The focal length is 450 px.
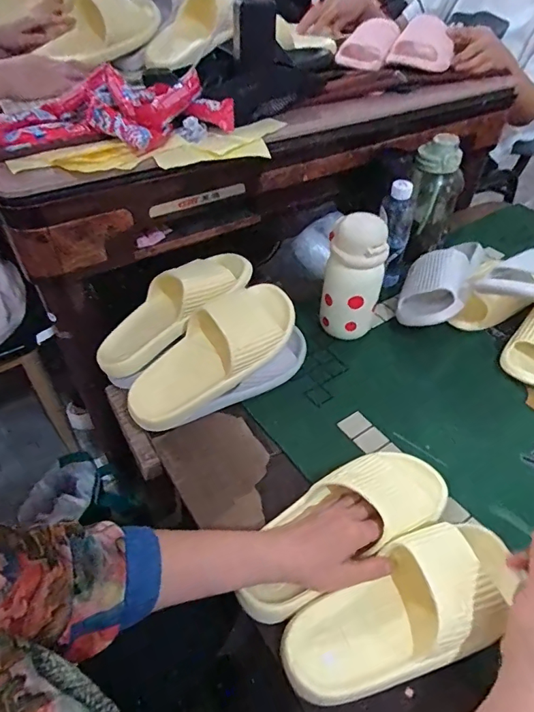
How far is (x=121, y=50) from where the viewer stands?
776mm

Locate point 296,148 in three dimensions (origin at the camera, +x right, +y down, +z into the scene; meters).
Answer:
(0.044, -0.310, 0.675)

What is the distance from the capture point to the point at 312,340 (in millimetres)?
699

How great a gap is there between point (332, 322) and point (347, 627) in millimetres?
409

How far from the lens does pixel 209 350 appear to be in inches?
22.88

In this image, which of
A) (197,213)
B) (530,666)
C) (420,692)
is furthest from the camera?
(197,213)

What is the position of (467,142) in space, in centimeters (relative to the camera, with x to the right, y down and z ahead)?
(39.7, -42.2, 89.4)

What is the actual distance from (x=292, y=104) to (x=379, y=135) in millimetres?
168

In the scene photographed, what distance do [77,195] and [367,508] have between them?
0.478m

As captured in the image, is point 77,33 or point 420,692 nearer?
point 420,692

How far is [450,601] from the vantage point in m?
0.386

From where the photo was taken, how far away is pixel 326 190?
0.754 metres

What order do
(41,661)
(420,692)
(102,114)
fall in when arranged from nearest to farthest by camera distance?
1. (41,661)
2. (420,692)
3. (102,114)

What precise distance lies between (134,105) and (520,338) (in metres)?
0.616

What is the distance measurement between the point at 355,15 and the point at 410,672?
1.349 metres

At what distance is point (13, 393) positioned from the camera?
3.990 feet

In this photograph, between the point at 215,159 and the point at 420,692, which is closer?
the point at 420,692

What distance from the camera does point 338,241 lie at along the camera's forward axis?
623 mm

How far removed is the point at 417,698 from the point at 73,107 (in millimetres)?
752

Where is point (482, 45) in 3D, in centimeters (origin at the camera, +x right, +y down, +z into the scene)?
(40.9, -59.0, 85.7)

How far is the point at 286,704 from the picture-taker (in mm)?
792

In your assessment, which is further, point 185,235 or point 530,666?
point 185,235

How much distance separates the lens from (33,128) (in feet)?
1.792
